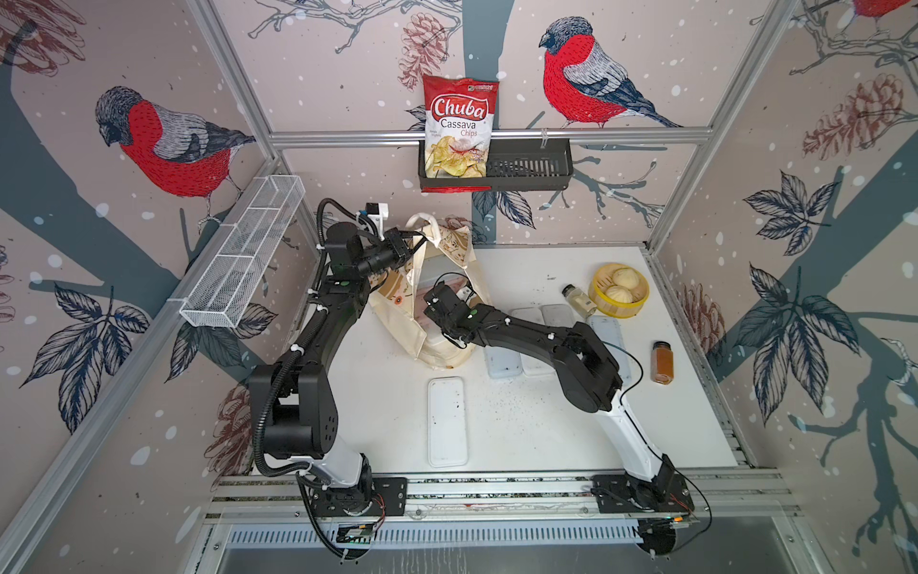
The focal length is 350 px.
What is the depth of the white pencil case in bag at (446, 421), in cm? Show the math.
True size ≈ 8.9 cm
Edges: (428, 422), (465, 420)
Size in the image = √((465 - 428)² + (422 - 420)²) = 37 px
Depth = focal length × true size / size in the image = 350 × 8.9 / 37 = 84.2 cm
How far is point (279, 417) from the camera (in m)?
0.463
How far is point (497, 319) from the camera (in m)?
0.688
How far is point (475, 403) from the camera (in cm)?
88.1
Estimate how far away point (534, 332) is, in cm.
62.2
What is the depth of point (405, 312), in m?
0.814
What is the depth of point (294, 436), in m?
0.456
